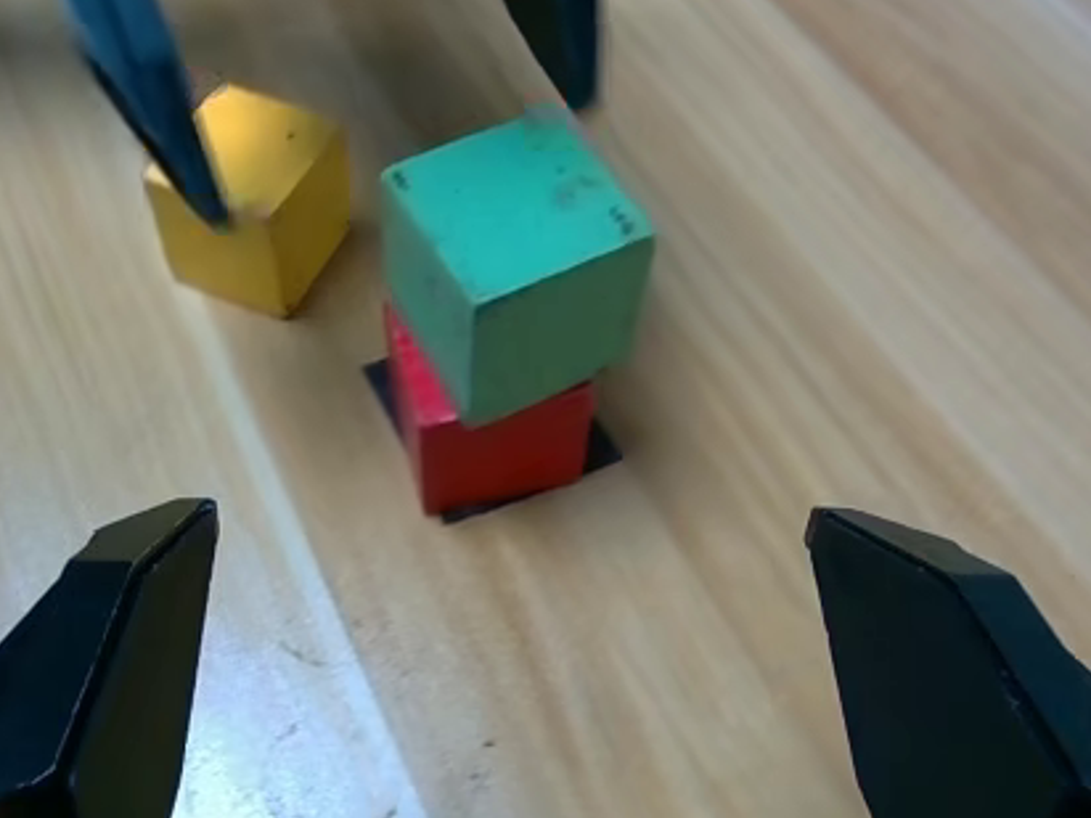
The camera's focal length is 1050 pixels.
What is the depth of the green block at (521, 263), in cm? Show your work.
Physical size ~ 5.4 cm
Endpoints: (465, 139), (575, 382)
Apparent size = sqrt((575 - 465)**2 + (382 - 139)**2) = 267 px
Distance = focal length * physical size / apparent size = 1050 * 5.4 / 267 = 21.2 cm
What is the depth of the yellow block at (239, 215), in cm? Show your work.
Physical size ~ 5.4 cm
Endpoints: (209, 293), (285, 103)
Apparent size = sqrt((285 - 209)**2 + (293 - 103)**2) = 205 px
Distance = focal length * physical size / apparent size = 1050 * 5.4 / 205 = 27.7 cm
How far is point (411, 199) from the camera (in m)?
0.201
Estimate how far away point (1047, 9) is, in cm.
34.4
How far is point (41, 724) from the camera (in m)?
0.082
